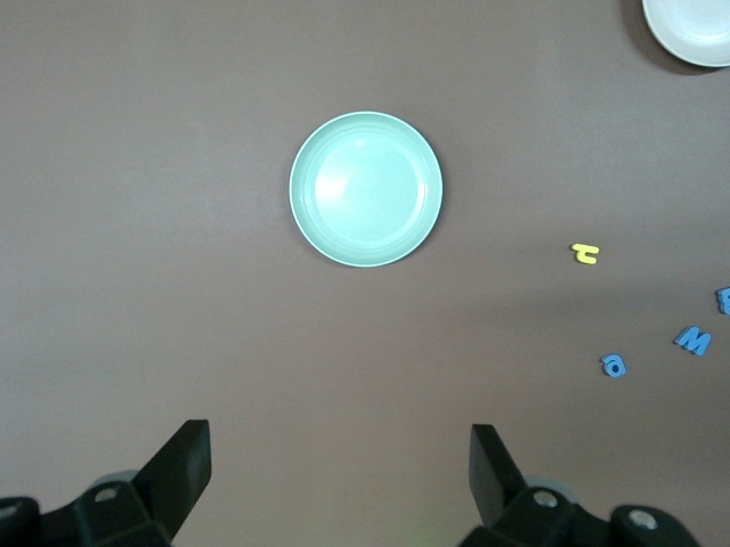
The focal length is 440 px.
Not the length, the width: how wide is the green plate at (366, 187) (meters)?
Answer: About 0.198 meters
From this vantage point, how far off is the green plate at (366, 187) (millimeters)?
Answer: About 593 millimeters
